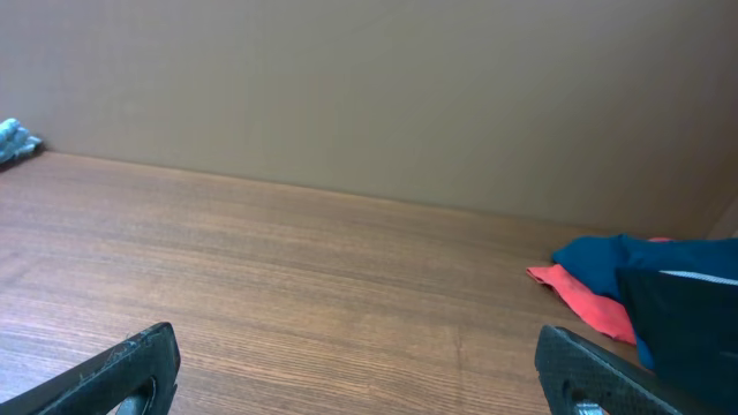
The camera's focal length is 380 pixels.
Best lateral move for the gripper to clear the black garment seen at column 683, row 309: left.
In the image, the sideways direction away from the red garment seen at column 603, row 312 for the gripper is left.
